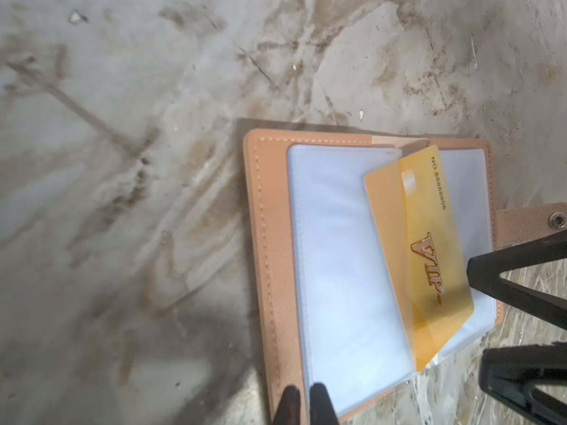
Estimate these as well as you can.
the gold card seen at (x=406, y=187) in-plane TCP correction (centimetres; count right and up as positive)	(+4.5, +3.7)
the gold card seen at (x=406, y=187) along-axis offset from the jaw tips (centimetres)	6.9
